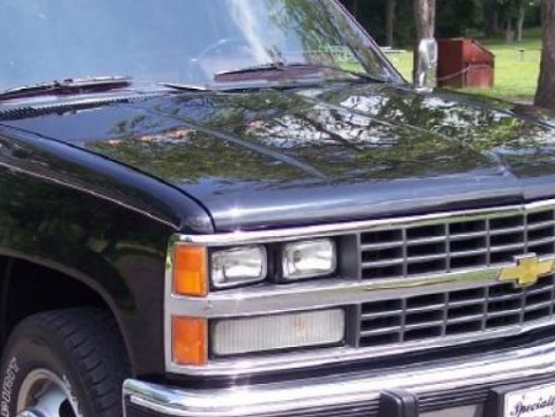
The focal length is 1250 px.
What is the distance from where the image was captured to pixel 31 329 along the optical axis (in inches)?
153

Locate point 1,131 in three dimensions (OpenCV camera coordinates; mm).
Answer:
(-925, -262, 4159)

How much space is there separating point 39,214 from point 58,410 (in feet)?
2.06

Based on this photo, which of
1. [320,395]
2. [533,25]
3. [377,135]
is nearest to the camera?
[320,395]

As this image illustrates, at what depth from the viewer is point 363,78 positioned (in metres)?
5.18

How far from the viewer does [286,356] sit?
11.4 ft

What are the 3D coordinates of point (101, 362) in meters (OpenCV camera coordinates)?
(-0.52, 0.46, 3.67)

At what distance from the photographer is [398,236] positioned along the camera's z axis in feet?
11.7

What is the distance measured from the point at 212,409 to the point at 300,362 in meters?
0.31

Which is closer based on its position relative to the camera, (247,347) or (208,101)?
(247,347)

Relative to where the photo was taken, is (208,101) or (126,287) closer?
(126,287)

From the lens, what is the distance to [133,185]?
11.6 ft

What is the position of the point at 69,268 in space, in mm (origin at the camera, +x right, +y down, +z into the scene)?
(-622, 180, 3704)

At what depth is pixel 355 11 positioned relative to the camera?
68.6 metres

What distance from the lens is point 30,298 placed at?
4.24 metres

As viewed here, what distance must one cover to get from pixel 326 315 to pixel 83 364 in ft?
2.46

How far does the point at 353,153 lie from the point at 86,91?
3.73 ft

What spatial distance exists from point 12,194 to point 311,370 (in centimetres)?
115

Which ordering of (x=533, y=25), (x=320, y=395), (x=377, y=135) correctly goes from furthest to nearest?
(x=533, y=25) → (x=377, y=135) → (x=320, y=395)

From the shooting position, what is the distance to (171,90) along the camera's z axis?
459cm

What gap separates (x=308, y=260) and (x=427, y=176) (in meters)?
0.47

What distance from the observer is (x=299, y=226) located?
3.41 meters
